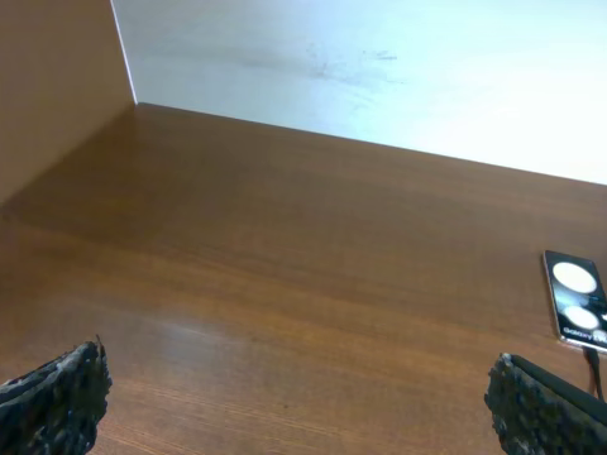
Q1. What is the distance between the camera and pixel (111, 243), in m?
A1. about 0.564 meters

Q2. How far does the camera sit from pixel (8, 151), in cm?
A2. about 61.3 centimeters

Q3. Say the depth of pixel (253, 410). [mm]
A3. about 402 millimeters

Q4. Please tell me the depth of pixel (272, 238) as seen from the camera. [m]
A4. about 0.595 meters

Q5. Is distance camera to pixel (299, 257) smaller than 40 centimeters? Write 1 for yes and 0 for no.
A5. 0

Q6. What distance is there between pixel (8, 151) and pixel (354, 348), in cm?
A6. about 57.9 centimeters

